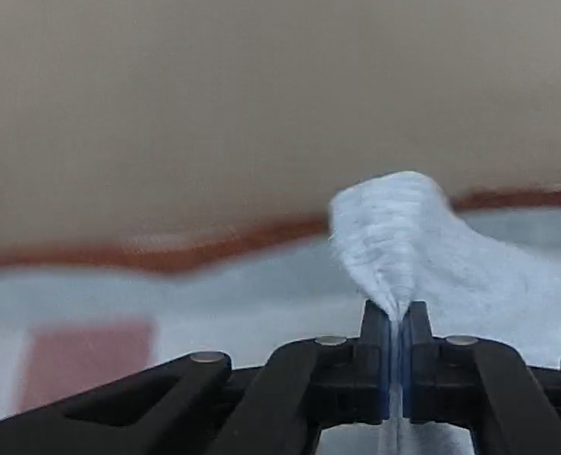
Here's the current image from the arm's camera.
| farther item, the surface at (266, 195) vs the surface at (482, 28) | The surface at (266, 195) |
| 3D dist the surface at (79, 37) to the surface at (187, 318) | 5 inches |
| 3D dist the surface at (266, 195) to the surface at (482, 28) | 5 inches |
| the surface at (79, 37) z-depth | 9 inches |
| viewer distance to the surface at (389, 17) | 9 inches |
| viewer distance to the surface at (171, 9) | 9 inches |
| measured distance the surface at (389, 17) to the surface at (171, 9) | 4 inches |
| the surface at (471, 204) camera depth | 9 inches |
